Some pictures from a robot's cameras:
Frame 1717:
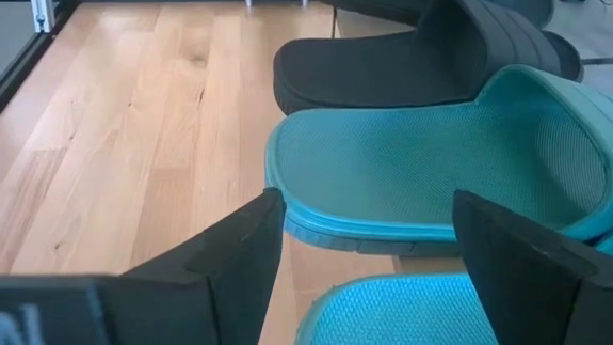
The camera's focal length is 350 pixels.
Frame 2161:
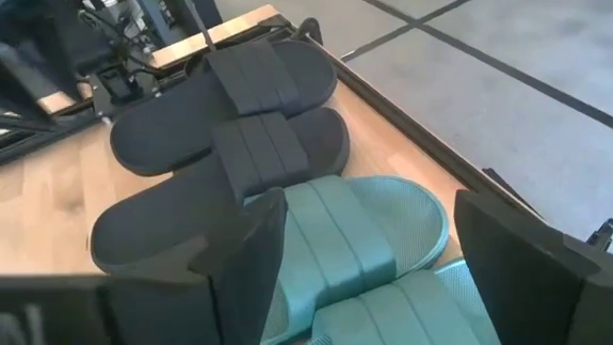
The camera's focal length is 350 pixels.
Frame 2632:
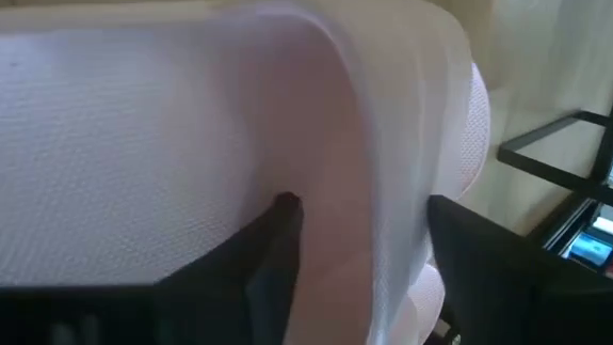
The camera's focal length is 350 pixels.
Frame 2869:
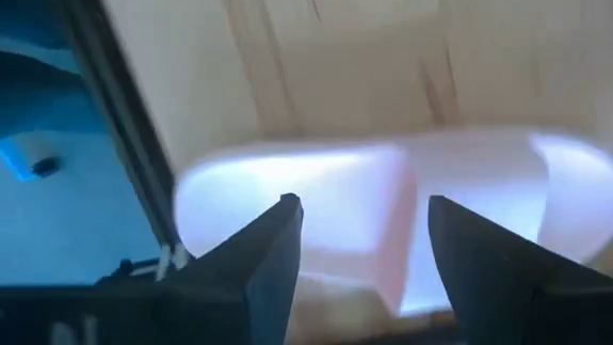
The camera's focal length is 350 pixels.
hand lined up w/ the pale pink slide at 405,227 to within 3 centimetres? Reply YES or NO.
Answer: NO
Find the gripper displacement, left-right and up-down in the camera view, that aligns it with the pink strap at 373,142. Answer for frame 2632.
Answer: left: 0.2 centimetres, up: 2.8 centimetres
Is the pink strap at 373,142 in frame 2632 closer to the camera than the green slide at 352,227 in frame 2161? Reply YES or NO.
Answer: YES
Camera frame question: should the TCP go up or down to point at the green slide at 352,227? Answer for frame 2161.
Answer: down
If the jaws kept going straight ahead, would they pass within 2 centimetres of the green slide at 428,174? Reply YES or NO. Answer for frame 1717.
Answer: NO
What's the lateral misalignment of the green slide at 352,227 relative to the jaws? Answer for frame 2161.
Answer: left: 0.3 centimetres
